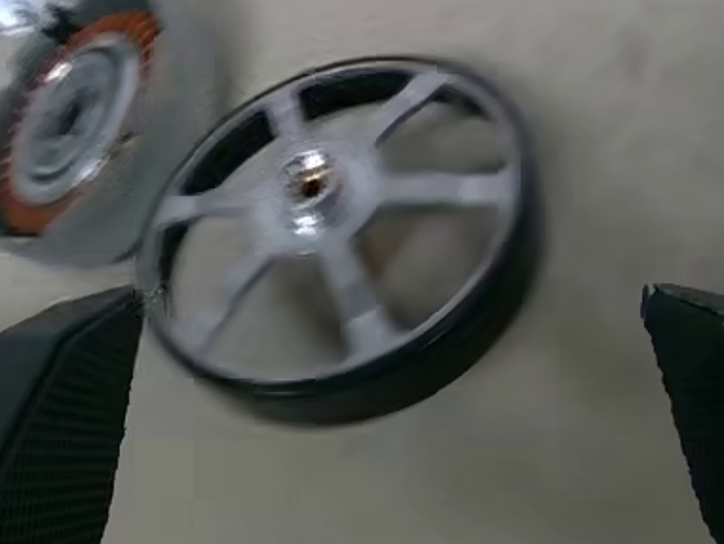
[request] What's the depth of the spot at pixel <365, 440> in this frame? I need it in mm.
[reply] approximately 147 mm
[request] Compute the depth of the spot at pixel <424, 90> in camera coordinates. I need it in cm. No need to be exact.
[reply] approximately 15 cm
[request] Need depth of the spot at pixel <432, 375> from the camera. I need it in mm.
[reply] approximately 124 mm
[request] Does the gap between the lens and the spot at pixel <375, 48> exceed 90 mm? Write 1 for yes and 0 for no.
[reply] 1
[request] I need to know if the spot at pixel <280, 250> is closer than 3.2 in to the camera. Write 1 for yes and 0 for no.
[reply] 0
